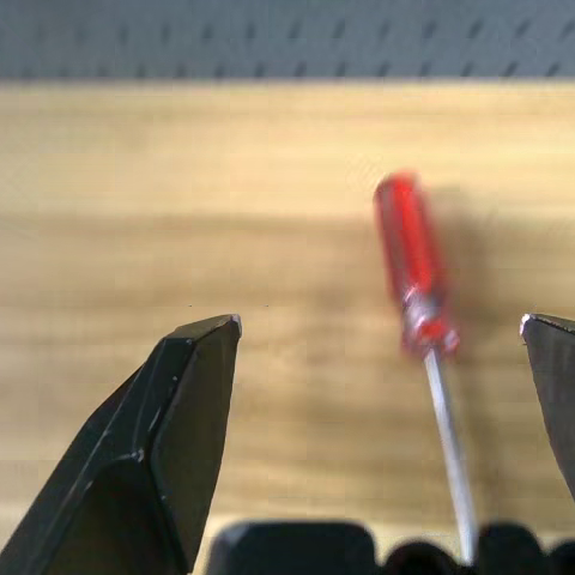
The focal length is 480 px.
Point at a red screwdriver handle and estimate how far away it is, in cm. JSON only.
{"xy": [415, 270], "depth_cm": 17.3}
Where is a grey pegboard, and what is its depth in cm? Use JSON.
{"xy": [13, 38], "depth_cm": 26.2}
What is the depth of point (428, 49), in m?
0.24
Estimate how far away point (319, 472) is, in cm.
15.6
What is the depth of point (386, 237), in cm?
18.7
